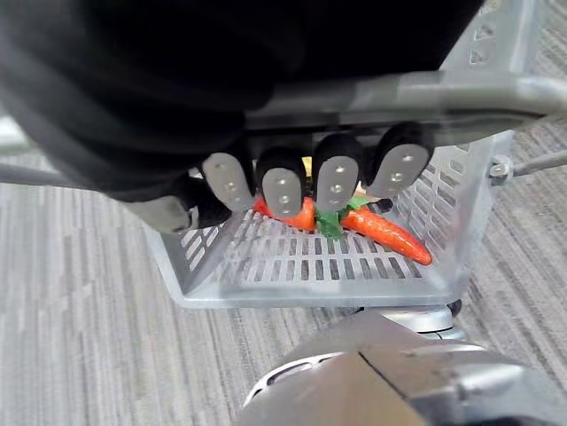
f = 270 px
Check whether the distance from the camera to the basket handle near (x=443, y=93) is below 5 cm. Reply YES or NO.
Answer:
NO
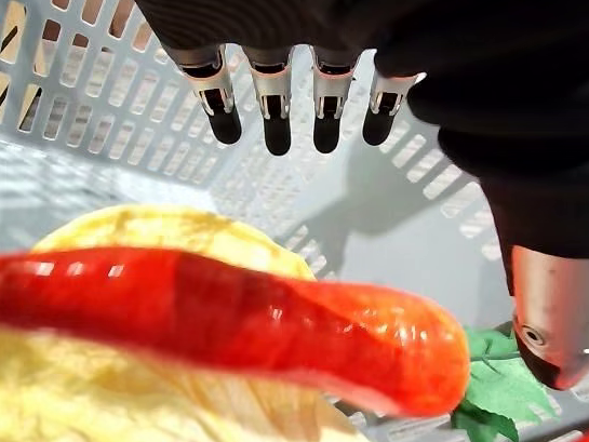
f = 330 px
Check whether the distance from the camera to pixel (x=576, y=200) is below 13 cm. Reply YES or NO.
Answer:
YES
